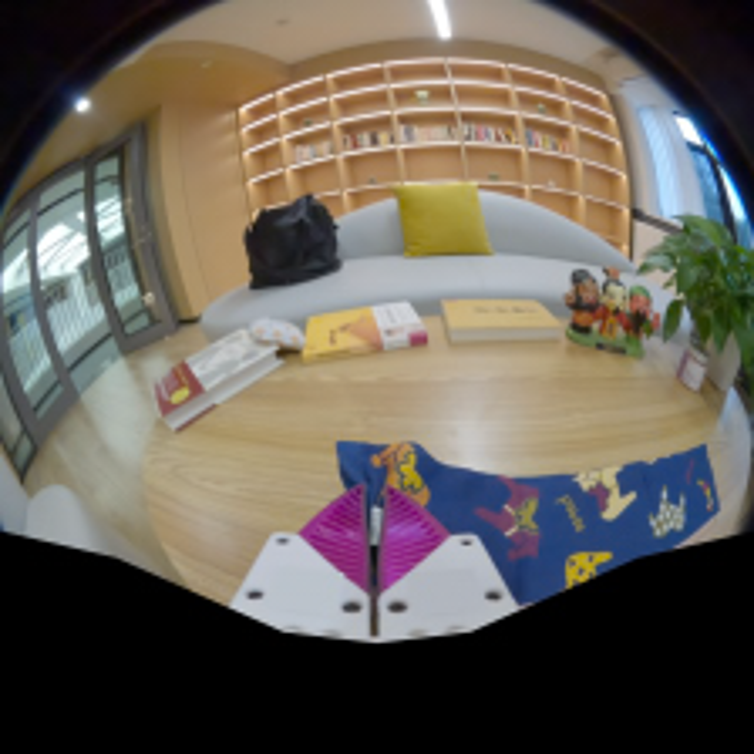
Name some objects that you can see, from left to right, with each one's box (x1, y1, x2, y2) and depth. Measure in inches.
red and white book: [155, 330, 283, 431], 16.7 in
gray sofa: [202, 192, 670, 340], 47.8 in
black bag: [242, 195, 340, 289], 37.8 in
yellow and white book: [303, 303, 427, 364], 19.6 in
yellow pillow: [394, 182, 491, 256], 45.5 in
yellow and white book: [441, 300, 562, 343], 18.6 in
colorful cartoon figurine: [566, 269, 599, 337], 15.3 in
colorful cartoon figurine: [596, 269, 629, 353], 15.4 in

